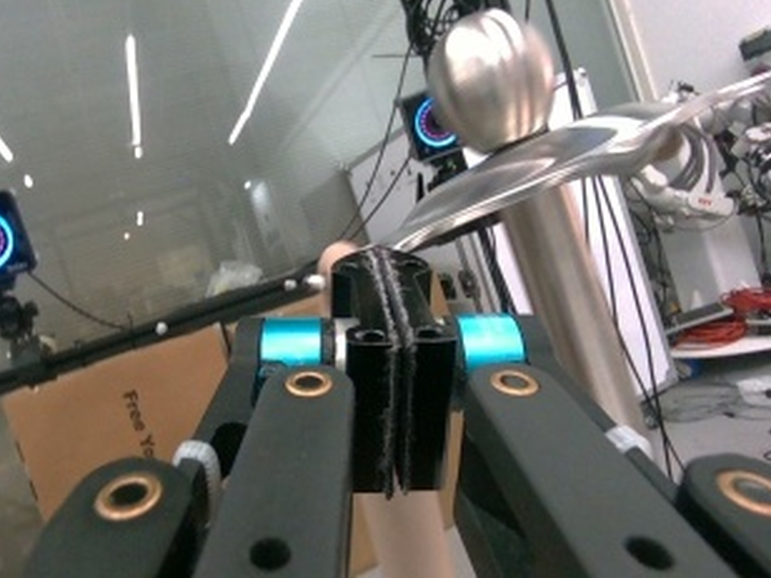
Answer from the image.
The real-world width of the ball knob is close to three centimetres.
